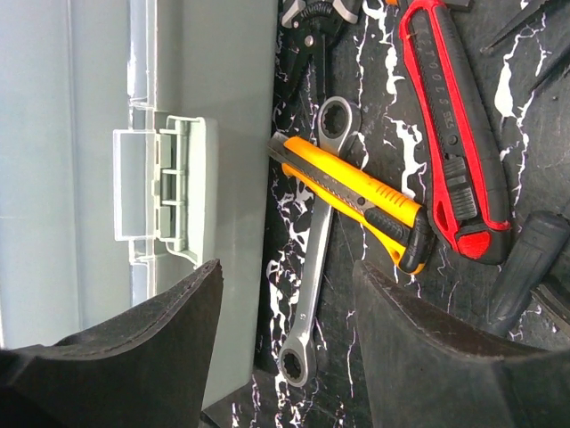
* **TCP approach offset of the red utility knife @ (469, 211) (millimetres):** 44
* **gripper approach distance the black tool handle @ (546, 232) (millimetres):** 24
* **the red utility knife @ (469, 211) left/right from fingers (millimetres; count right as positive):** 99
